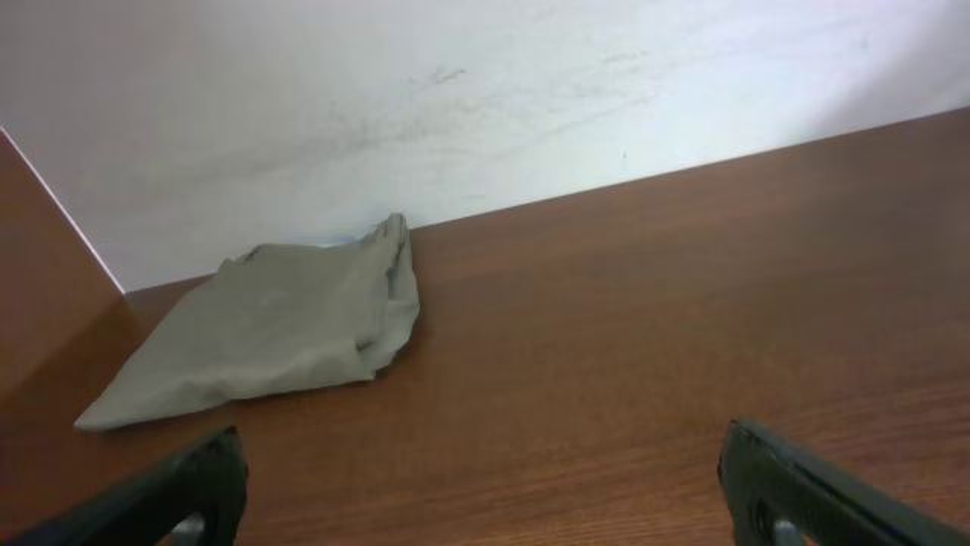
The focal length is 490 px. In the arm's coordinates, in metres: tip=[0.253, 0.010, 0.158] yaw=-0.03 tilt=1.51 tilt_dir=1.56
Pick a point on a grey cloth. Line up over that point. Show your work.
Grey cloth: pixel (294, 323)
Going straight down, the gripper lands: below the image
Error right in the image ≈ -0.218 m
Error up in the image ≈ 0.310 m
Image right, in the arm's axes = (cos(yaw), sin(yaw)) = (cos(-0.03), sin(-0.03)) = (1.000, -0.030)
Image up, in the arm's axes = (-sin(yaw), cos(yaw)) = (0.030, 1.000)
Move = error right * image right + error up * image up = -0.218 * (1.000, -0.030) + 0.310 * (0.030, 1.000) = (-0.209, 0.317) m
Goal = tip + move = (0.253, 0.010) + (-0.209, 0.317) = (0.044, 0.327) m
Length of the move = sqrt((-0.209)^2 + 0.317^2) = 0.380 m
Lined up before the move (within 0.02 m)? 0.380 >= 0.02, so no
